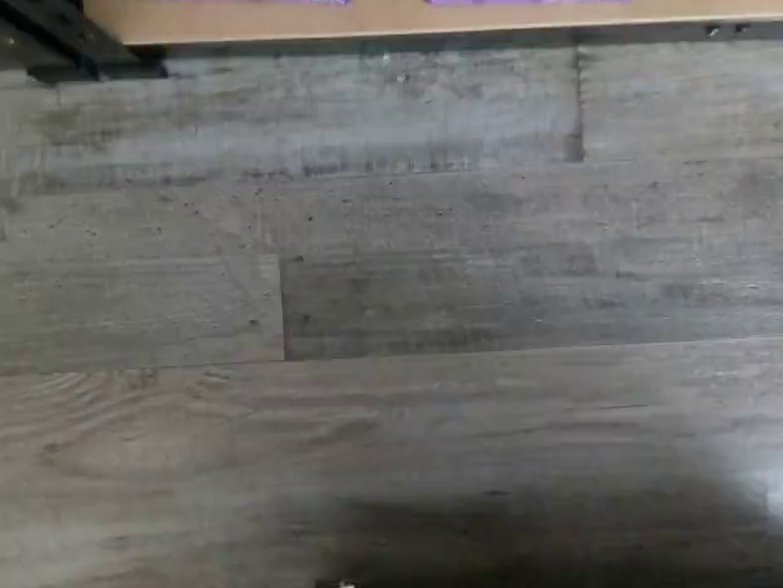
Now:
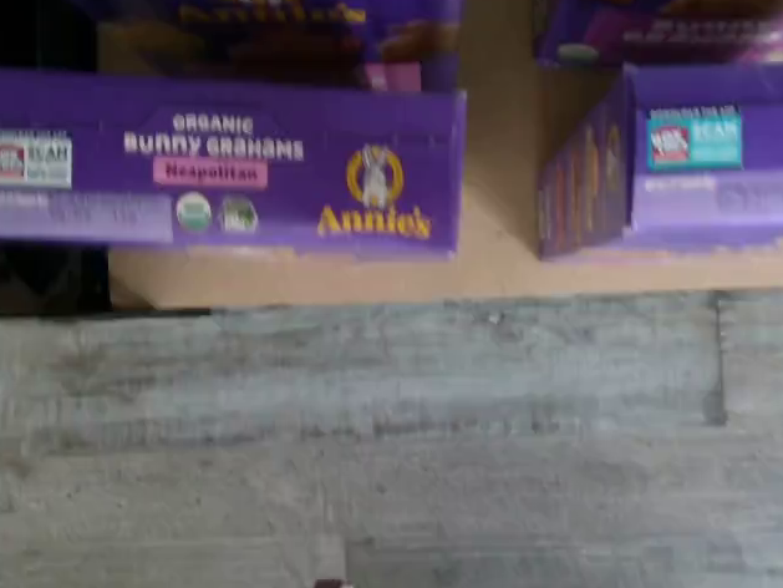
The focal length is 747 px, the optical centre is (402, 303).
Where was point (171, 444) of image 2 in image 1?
[136, 183]
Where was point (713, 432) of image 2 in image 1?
[574, 167]
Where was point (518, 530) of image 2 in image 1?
[419, 248]
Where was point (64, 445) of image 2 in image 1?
[46, 186]
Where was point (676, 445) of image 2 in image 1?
[544, 177]
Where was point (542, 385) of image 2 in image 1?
[438, 132]
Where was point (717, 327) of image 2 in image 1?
[578, 82]
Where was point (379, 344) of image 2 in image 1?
[306, 101]
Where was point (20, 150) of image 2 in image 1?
out of view
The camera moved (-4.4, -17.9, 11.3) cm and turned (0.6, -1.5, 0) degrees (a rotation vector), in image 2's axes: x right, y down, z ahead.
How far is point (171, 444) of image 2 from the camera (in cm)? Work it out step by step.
Same point in image 1: (136, 183)
Lens distortion: small
Without the rotation = (136, 183) rotated by (-0.6, 1.5, 0) degrees = (158, 192)
Disparity in y = 192 − 444 = -252 px
Pixels from centre = 192 − 303 = -111 px
Depth = (focal length × move down − pixels from centre × move ahead) ÷ disparity = (747 × (-17.9) − (-111) × 11.3) ÷ (-252) = (-13371.3 − (-1254.3)) ÷ (-252) = -12117 ÷ (-252) = 48.1 cm
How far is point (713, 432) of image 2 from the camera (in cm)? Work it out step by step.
Same point in image 1: (574, 167)
Lens distortion: small
Without the rotation = (574, 167) rotated by (-0.6, 1.5, 0) degrees = (594, 174)
Disparity in y = 174 − 432 = -258 px
Pixels from centre = 174 − 303 = -129 px
Depth = (focal length × move down − pixels from centre × move ahead) ÷ disparity = (747 × (-17.9) − (-129) × 11.3) ÷ (-258) = (-13371.3 − (-1457.7)) ÷ (-258) = -11913.6 ÷ (-258) = 46.2 cm
